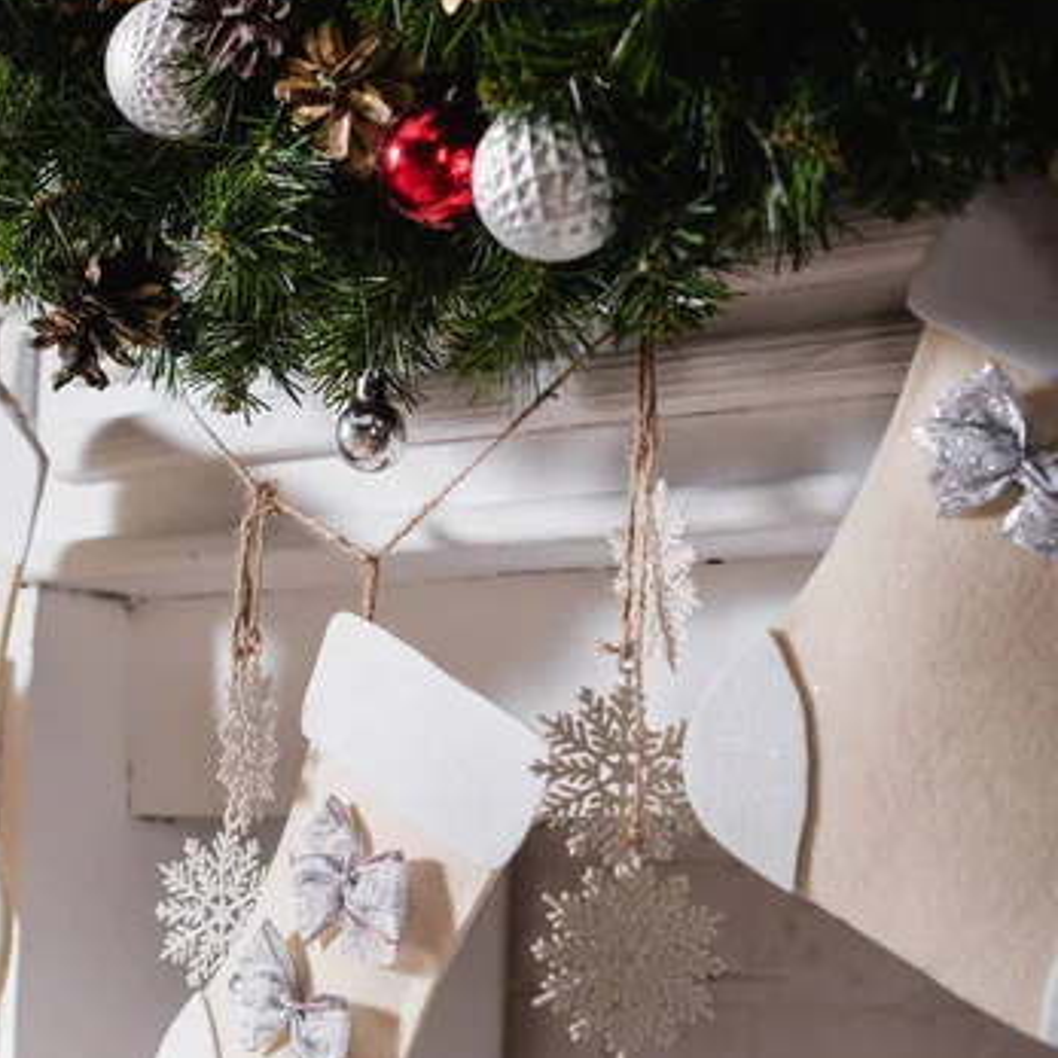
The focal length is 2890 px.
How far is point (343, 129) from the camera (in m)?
1.029
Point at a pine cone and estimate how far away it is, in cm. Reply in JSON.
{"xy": [349, 92], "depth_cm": 103.2}
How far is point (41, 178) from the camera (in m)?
1.128
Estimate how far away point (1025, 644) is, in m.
0.989
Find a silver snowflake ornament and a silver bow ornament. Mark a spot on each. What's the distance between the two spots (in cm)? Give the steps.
Silver snowflake ornament: at (614, 779), depth ≈ 105.7 cm
Silver bow ornament: at (291, 1016), depth ≈ 114.9 cm
Offset across the image ≈ 16.0 cm
Depth offset = 114.9 − 105.7 = 9.2 cm
Total distance = √(offset across the image² + depth offset²) = √(16.0² + 9.2²) = 18.5 cm
